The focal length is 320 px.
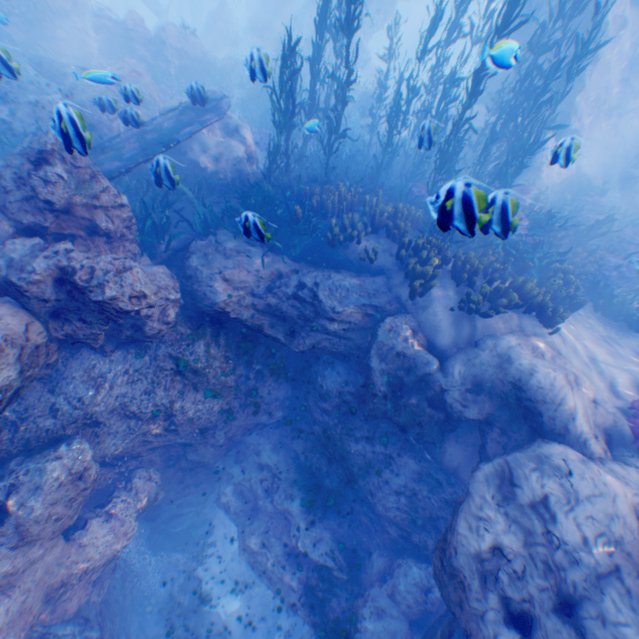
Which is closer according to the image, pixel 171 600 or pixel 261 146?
pixel 171 600

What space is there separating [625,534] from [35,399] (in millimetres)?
9484

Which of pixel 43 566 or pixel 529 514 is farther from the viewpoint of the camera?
pixel 43 566

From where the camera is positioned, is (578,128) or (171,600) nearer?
(171,600)

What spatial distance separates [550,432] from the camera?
5.80 meters

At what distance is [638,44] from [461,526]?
2329 centimetres

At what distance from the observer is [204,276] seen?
698cm

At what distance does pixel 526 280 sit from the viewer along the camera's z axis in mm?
7422

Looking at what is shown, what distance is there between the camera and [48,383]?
18.9 ft

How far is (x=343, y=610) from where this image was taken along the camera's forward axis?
811cm

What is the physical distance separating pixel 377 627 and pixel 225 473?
538 cm

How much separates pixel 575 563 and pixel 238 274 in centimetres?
755

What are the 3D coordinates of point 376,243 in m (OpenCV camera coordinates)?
(1.51, -2.01, 8.41)

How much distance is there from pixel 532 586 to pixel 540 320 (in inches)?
202

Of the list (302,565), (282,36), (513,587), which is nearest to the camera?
(513,587)

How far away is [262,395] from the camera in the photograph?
8.63 metres

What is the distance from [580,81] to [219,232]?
51.9 feet

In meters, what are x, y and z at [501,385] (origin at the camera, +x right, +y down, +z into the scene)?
(3.51, 1.28, 6.16)

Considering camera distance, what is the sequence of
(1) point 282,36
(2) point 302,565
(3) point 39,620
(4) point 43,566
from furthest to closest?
1. (1) point 282,36
2. (2) point 302,565
3. (3) point 39,620
4. (4) point 43,566

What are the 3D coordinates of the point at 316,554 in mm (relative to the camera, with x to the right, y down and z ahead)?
(-92, 6158, 8367)

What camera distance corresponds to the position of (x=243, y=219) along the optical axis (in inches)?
180

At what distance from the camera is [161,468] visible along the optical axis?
814 cm

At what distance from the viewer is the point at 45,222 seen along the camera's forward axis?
5.24 meters
